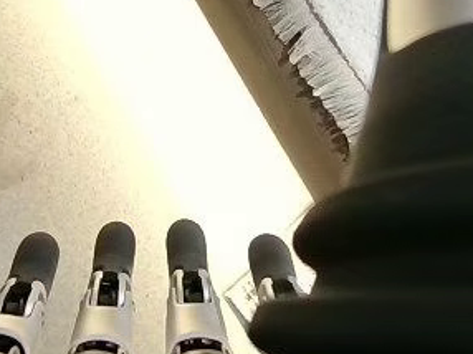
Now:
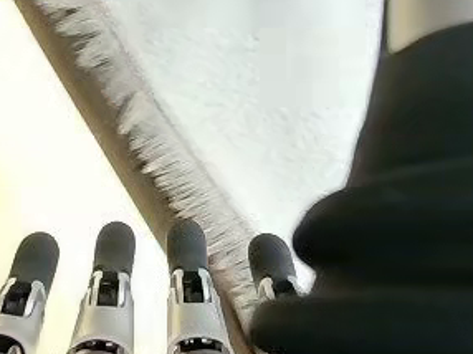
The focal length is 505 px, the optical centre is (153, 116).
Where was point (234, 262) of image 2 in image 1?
hidden
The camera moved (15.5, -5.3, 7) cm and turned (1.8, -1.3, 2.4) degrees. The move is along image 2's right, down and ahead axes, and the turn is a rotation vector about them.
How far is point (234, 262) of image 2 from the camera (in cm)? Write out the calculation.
Same point in image 1: hidden, so can't triangulate
Depth ≈ 37.2 cm
